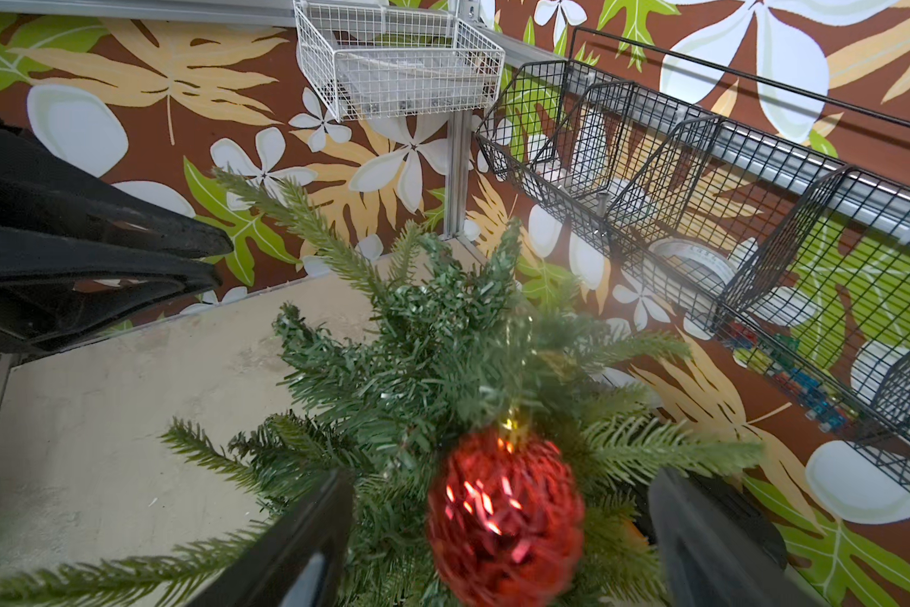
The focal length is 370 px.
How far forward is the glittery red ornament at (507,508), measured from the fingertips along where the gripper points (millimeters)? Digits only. 9
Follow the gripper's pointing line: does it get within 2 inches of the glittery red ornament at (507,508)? Yes.
